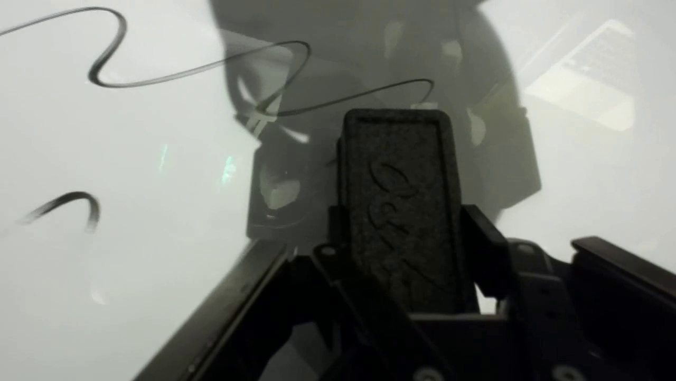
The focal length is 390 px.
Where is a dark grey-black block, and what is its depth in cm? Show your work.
Position in the image: (402, 201)
Endpoints: (346, 220), (460, 203)
Span in the image = sqrt((460 - 346)**2 + (220 - 203)**2) = 115 px
Real span ~ 4.8 cm
Depth = focal length * real span / span in the image = 390 * 4.8 / 115 = 16.3 cm
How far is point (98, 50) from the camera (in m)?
0.20
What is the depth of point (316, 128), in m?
0.21
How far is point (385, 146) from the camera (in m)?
0.17
